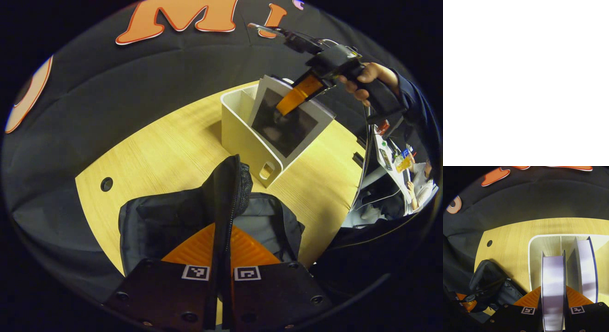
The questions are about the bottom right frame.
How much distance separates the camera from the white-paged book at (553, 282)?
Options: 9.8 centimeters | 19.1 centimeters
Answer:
9.8 centimeters
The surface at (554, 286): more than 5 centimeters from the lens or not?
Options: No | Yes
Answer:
Yes
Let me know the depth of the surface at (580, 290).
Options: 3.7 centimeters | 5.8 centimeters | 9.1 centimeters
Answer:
9.1 centimeters
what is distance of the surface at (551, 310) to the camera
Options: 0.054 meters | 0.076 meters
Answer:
0.076 meters
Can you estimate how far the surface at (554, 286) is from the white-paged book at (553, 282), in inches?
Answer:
0.3 inches
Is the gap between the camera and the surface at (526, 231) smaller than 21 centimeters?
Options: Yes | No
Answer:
No
